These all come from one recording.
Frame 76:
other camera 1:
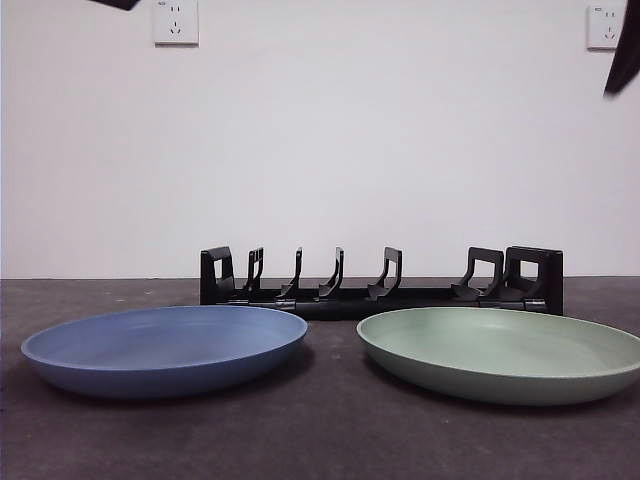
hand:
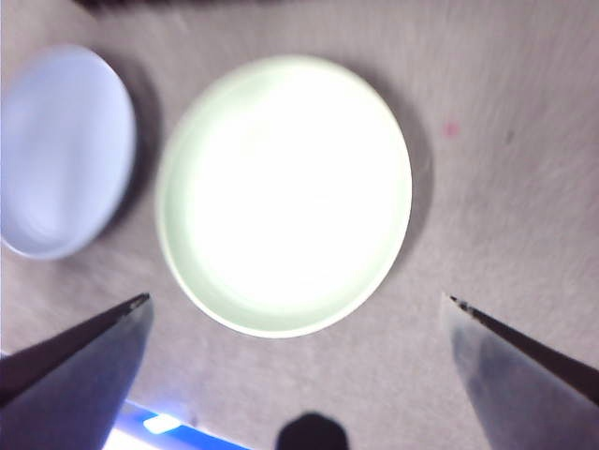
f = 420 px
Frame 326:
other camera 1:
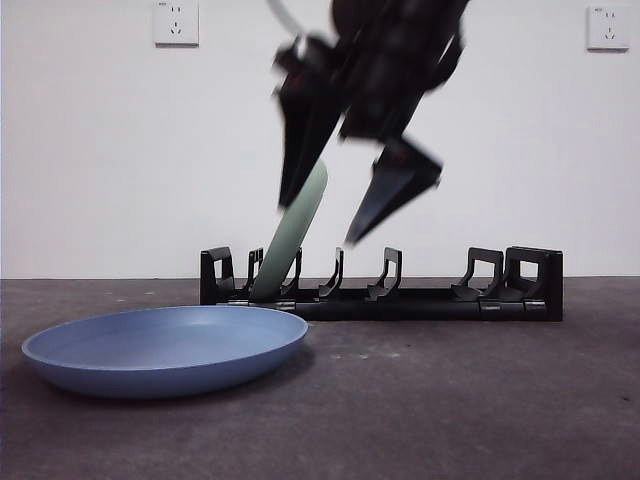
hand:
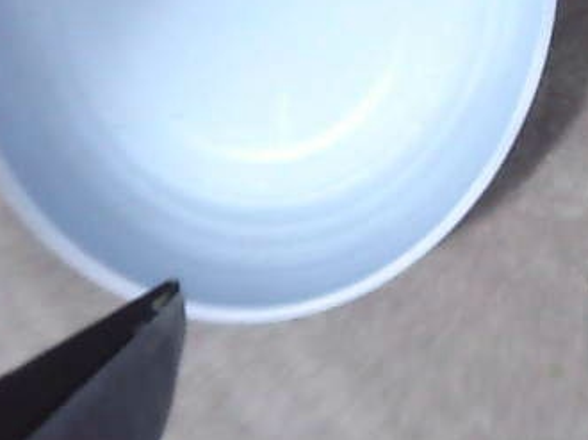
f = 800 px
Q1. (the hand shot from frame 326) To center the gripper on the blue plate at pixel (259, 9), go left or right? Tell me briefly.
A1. Left, that's it.

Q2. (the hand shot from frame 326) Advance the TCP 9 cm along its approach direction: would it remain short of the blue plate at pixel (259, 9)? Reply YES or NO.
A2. YES

